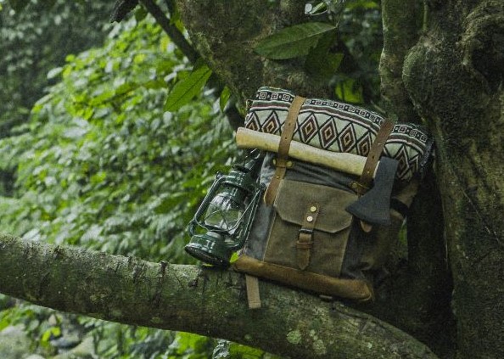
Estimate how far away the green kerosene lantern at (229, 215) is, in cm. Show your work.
Edges: (263, 152), (199, 261)
Physical span ≈ 27.7 cm
Span in pixels = √((263 − 199)² + (261 − 152)²) = 126 px
Focal length ≈ 1580 px
Depth = focal length × physical span ÷ span in pixels = 1580 × 27.7 ÷ 126 = 347.3 cm
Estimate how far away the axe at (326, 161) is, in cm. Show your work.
Edges: (235, 134), (392, 129)
Physical span ≈ 33.9 cm
Span in pixels = √((392 − 235)² + (134 − 129)²) = 157 px
Depth = focal length × physical span ÷ span in pixels = 1580 × 33.9 ÷ 157 = 341.2 cm
